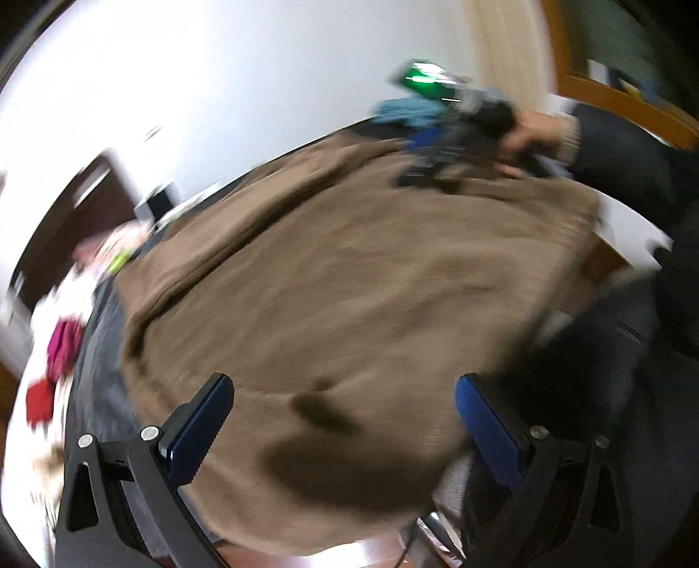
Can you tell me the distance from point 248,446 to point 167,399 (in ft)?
0.312

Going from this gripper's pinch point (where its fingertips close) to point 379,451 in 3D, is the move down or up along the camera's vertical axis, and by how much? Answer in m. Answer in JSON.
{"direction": "down", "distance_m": 0.042}

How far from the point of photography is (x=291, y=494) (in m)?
0.113

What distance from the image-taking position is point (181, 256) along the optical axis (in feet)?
0.956

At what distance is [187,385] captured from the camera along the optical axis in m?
0.181

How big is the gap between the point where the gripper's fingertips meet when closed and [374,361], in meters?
0.028

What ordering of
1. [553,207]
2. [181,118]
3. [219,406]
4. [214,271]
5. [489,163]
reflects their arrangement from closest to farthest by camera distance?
[219,406] < [553,207] < [489,163] < [214,271] < [181,118]

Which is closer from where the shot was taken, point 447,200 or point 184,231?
point 447,200

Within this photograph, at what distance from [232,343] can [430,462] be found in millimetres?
166

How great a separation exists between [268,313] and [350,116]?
1.205 metres

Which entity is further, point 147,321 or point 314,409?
point 147,321

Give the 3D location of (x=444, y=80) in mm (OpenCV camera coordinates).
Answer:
(97, -215, 185)

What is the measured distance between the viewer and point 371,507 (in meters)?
0.101

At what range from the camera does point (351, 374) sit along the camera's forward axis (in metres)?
0.151

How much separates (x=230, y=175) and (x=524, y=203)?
1235mm

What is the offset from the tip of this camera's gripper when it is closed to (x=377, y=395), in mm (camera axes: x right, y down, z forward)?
(18, 17, 7)

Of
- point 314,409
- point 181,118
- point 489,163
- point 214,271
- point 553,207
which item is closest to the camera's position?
point 314,409

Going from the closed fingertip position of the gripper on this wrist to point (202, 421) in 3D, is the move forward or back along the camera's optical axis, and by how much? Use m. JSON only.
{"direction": "back", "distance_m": 0.051}

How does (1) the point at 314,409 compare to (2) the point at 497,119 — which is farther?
(2) the point at 497,119

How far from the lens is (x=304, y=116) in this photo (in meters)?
0.997

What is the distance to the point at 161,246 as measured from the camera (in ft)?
1.098

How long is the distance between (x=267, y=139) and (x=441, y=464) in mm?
1286

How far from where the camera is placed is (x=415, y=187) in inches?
10.88

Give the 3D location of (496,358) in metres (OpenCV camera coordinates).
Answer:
(0.084, 0.033, 0.130)

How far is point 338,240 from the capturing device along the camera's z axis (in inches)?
9.91

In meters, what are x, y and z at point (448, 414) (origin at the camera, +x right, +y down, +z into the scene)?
(0.052, 0.058, 0.121)

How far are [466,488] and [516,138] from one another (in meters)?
0.287
